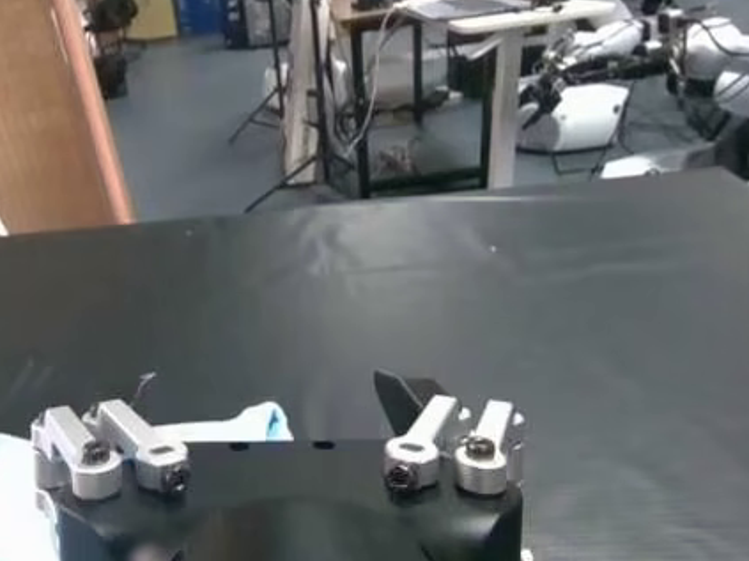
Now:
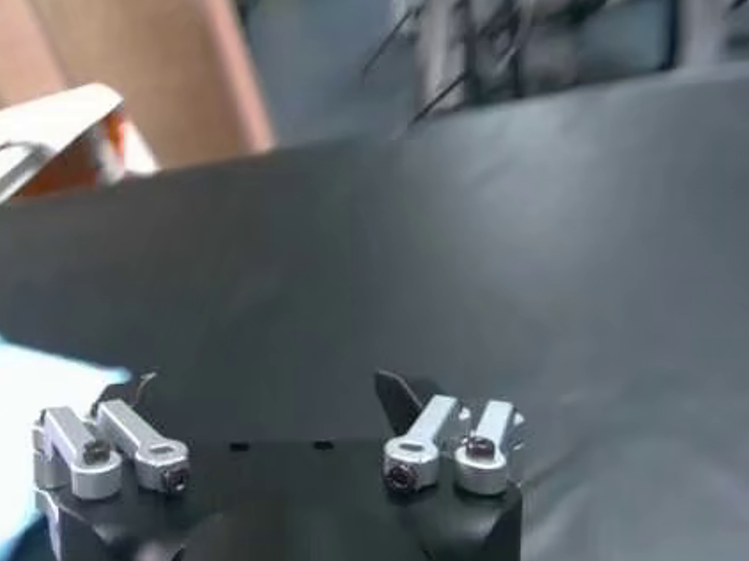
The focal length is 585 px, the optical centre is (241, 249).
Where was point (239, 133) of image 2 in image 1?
[99, 189]
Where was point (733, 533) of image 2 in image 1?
out of view
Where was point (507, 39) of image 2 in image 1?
[355, 127]
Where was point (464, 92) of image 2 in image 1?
[315, 172]
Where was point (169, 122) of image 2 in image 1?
[24, 172]
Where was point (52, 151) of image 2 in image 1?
out of view
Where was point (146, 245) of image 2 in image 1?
out of view
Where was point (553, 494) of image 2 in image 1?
out of view
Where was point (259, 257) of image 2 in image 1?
[45, 344]
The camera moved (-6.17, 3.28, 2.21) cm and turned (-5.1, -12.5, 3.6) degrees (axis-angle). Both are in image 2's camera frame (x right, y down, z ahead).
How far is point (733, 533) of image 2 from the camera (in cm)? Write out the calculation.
Same point in image 1: out of view, so can't triangulate
Depth by eye: about 20.6 cm
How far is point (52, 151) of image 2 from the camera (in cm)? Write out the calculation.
Same point in image 1: out of view, so can't triangulate
Depth by eye: about 107.0 cm
